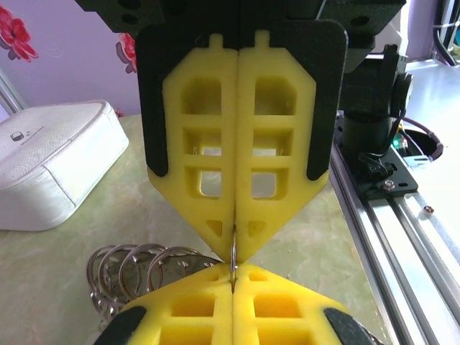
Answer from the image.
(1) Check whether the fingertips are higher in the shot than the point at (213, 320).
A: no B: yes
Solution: B
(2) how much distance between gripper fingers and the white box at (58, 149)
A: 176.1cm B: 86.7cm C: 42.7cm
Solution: C
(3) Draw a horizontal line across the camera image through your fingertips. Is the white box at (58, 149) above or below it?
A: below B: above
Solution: B
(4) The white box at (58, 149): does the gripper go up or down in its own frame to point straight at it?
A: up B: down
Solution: B
